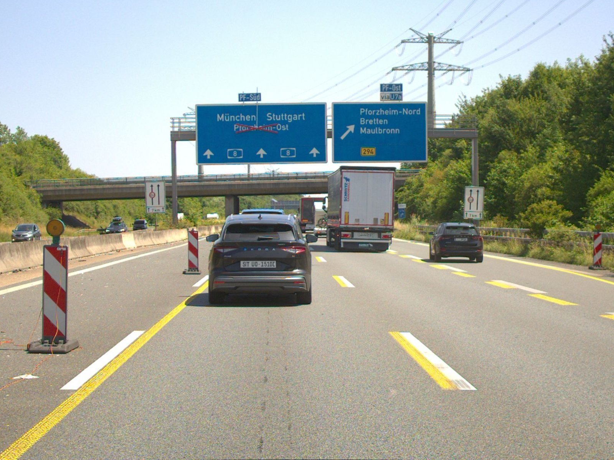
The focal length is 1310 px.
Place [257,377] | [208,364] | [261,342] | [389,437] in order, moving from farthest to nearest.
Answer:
[261,342] → [208,364] → [257,377] → [389,437]

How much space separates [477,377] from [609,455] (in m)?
4.18

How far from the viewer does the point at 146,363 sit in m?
13.6

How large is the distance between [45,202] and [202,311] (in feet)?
21.3

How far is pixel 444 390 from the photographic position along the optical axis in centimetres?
1162

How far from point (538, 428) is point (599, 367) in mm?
4378

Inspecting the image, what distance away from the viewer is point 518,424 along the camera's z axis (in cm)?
975

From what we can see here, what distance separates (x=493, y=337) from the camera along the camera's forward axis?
677 inches

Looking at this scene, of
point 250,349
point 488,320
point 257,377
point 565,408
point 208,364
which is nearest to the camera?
point 565,408

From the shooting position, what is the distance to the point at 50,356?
14.1 m

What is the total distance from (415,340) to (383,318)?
3.64 metres

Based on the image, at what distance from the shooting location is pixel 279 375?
1261 cm

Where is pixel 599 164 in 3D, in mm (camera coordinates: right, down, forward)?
(14370, -3224, 64793)

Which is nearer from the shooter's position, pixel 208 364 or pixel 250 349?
pixel 208 364

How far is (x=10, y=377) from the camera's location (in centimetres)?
1227

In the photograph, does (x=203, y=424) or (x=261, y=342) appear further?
(x=261, y=342)

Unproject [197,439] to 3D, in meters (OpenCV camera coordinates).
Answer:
(-0.75, 1.42, 8.96)

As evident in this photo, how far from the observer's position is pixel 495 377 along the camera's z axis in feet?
41.8

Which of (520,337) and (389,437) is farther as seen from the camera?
(520,337)

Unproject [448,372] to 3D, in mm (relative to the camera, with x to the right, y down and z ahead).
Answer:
(1407, 1400, 13055)

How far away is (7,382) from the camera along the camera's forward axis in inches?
468

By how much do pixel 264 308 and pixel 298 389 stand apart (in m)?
10.3

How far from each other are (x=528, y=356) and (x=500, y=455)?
6.62 m
